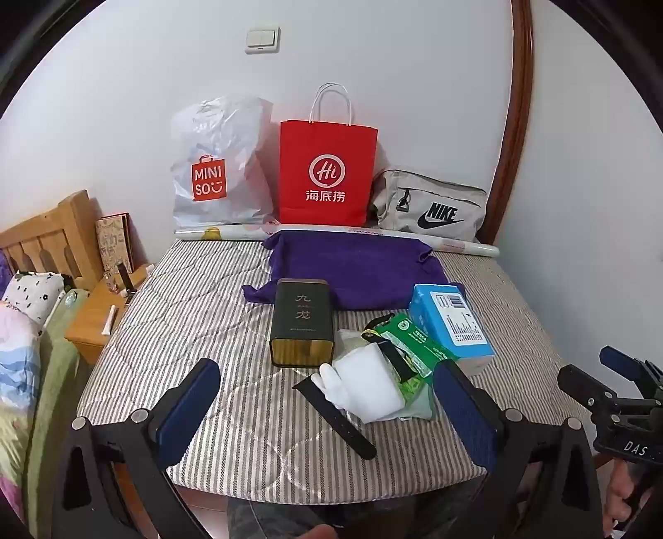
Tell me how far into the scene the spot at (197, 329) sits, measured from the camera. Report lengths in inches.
About 14.5 inches.
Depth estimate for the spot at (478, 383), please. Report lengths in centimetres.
About 33.1 centimetres.
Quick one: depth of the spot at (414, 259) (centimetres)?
About 56.7 centimetres.
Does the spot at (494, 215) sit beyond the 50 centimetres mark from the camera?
Yes.
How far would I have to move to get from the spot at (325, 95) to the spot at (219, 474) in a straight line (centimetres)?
About 79.3 centimetres.
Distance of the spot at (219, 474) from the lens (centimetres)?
About 21.0 centimetres.
